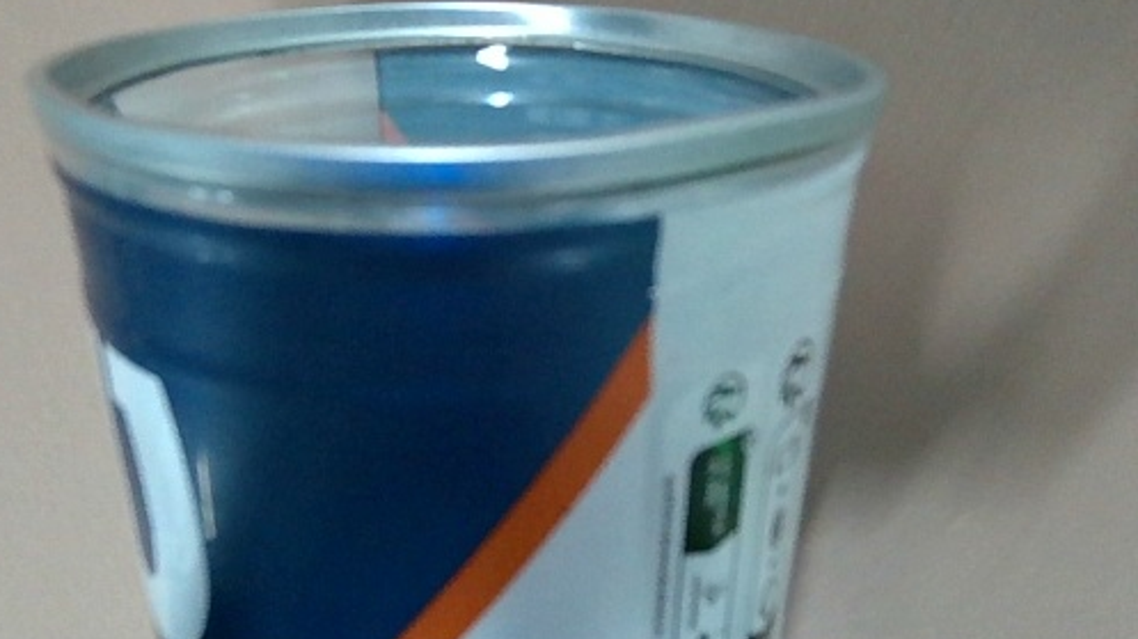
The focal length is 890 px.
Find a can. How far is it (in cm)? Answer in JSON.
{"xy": [465, 285], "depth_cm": 6.2}
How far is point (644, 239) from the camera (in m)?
0.065
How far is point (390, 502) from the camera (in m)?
0.069
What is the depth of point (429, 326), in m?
0.063
